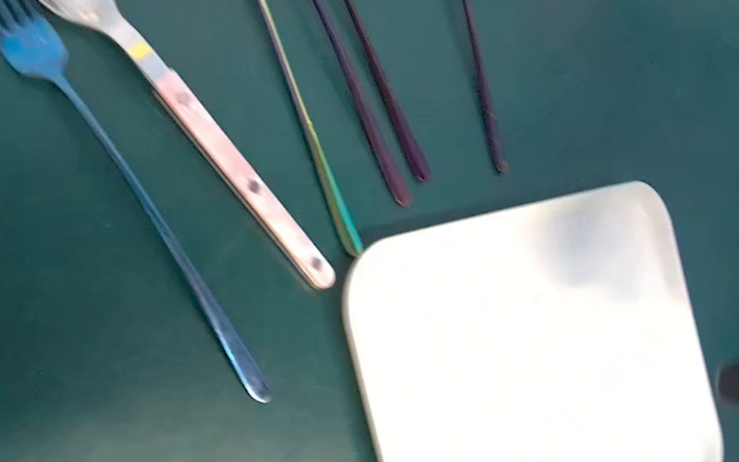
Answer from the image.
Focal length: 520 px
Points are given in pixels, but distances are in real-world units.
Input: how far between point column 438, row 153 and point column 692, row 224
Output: Looks like 0.281 meters.
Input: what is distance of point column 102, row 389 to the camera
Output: 0.189 meters.
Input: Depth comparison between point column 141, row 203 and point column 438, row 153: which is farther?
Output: Point column 438, row 153 sits farther back.
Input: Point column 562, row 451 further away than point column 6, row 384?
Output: yes
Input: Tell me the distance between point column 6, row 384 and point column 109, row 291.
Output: Roughly 0.051 meters.
